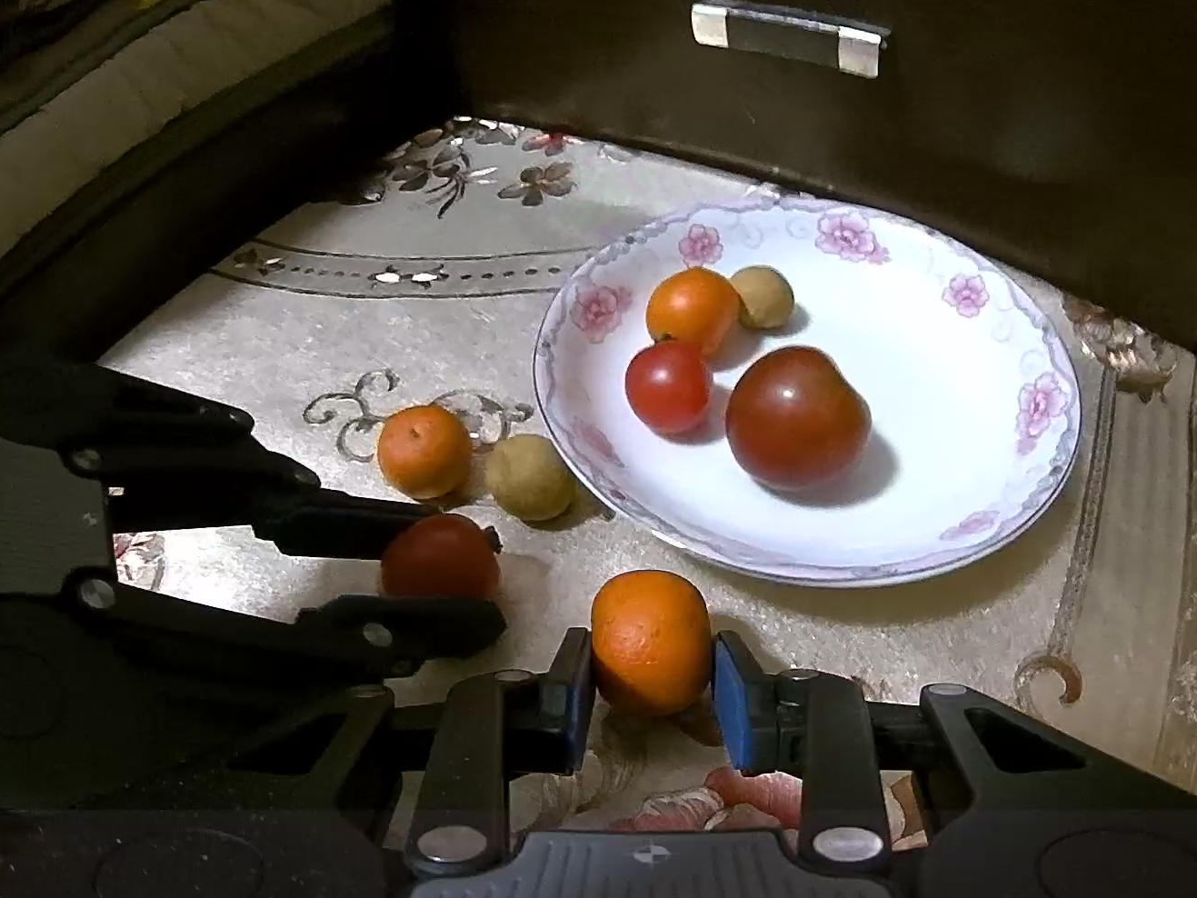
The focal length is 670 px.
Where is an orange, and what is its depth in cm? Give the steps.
Location: (648, 641)
Opposite edges: (651, 570), (651, 716)
Span in pixels = 716 - 570 = 146 px
True span ≈ 3.1 cm
Distance from the camera = focal length · true span / span in pixels = 670 · 3.1 / 146 = 14.2 cm
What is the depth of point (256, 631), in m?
0.106
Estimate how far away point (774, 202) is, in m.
0.260
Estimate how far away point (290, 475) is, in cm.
15.1
